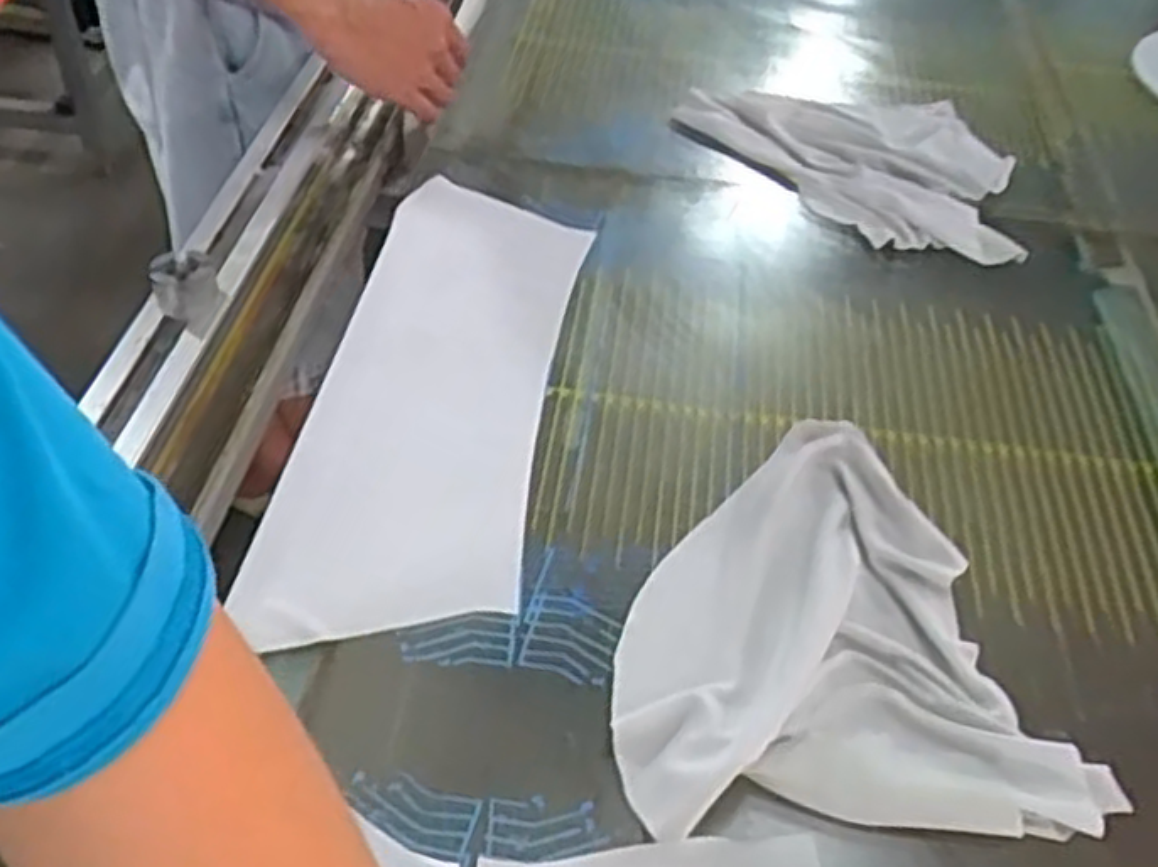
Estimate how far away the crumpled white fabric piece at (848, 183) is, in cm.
96.6
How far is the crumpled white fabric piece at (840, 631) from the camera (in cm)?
60.7
